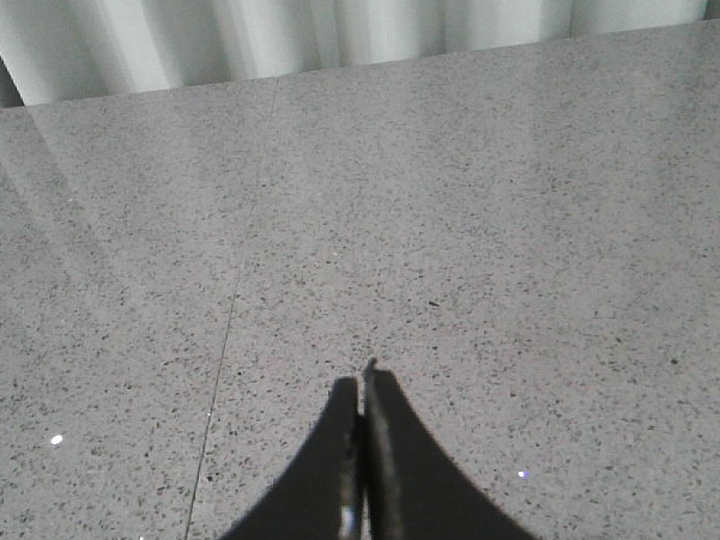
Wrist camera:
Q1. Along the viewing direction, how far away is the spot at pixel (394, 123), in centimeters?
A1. 51.8cm.

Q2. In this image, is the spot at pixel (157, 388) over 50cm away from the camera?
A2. No.

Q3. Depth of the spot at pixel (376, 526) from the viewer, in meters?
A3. 0.088m.

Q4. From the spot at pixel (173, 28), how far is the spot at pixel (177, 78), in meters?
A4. 0.051m.

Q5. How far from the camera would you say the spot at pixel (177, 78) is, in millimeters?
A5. 628mm.

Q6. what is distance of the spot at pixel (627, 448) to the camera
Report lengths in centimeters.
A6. 27.0cm.

